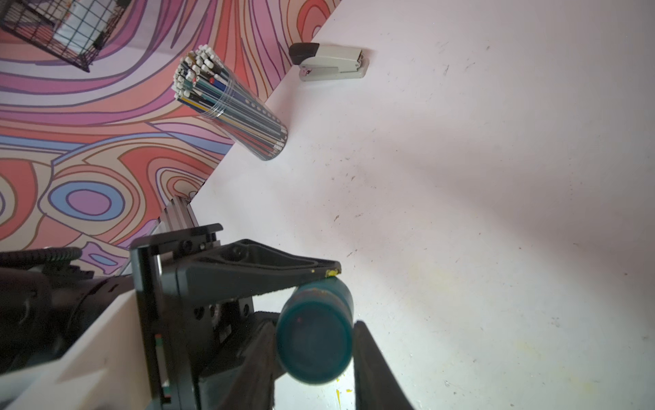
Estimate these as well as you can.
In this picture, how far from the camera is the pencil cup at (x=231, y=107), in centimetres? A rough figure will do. 36
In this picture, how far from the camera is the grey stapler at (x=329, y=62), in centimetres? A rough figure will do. 41
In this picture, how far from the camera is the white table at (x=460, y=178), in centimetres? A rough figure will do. 29
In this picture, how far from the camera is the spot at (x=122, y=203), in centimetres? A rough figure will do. 55
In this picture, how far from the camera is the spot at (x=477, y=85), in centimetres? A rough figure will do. 31
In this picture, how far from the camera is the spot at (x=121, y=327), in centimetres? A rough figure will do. 10
